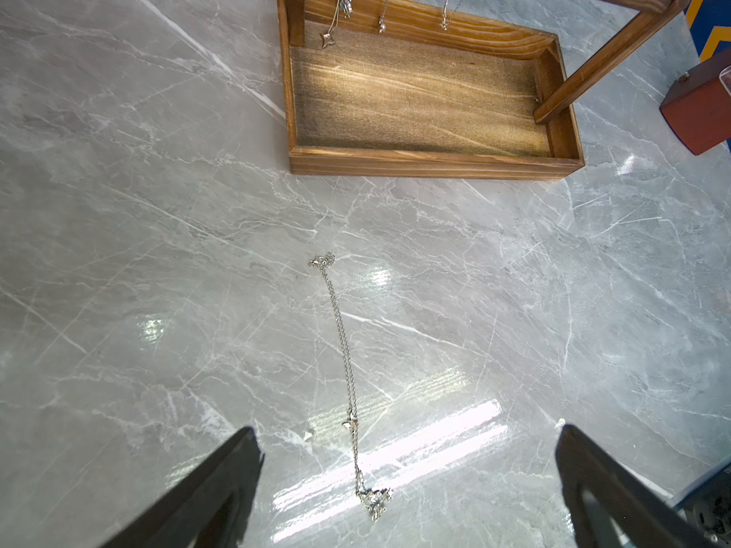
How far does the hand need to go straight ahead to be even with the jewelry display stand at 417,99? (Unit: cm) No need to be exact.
The fingertips would draw level with the jewelry display stand at 417,99 after a forward move of 29 cm.

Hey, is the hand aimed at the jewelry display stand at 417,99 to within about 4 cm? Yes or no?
No

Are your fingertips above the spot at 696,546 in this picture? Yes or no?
Yes.

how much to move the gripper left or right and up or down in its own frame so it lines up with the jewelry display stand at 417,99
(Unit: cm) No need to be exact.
Aligning the claw with the jewelry display stand at 417,99 in the gripper's frame takes 1 cm to the right and 9 cm up.

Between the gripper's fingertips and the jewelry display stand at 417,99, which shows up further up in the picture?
The jewelry display stand at 417,99 is further up in the picture.

